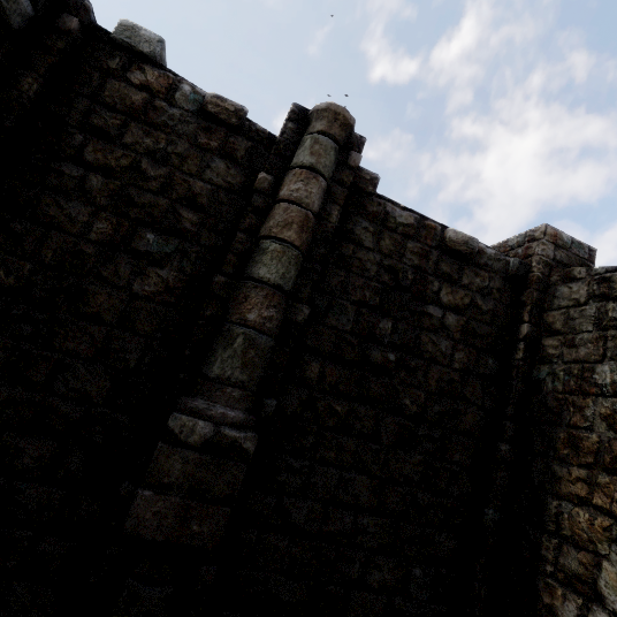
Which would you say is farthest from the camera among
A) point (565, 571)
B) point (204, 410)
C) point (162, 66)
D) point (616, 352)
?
point (162, 66)

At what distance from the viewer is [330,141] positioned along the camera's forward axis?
17.8ft

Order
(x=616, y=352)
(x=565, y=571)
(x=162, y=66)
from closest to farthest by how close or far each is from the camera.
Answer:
(x=565, y=571) → (x=616, y=352) → (x=162, y=66)

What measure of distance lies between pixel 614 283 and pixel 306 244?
453 cm

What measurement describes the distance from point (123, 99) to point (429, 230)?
5116 mm

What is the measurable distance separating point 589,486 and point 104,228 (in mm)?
7041

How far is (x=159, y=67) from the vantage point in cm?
539

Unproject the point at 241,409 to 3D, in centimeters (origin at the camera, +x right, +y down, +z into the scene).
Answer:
(-81, 120, 440)

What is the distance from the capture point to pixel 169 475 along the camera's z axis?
384 cm

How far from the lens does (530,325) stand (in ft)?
20.5

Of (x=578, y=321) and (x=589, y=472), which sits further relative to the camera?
(x=578, y=321)

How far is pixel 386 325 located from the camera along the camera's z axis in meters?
5.84

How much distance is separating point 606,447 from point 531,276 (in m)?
3.00

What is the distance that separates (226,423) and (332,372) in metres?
1.83

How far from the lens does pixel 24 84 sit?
451 centimetres

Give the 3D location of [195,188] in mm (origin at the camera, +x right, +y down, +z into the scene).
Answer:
(-1638, -1731, 5259)

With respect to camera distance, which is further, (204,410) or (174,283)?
(174,283)

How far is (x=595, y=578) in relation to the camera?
14.0 ft

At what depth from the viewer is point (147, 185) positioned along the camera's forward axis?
506cm

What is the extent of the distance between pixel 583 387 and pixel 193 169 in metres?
6.36

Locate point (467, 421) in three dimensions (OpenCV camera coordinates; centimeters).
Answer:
(255, 182, 597)

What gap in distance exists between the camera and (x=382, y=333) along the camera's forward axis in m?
5.79

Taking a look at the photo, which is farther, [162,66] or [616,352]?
[162,66]
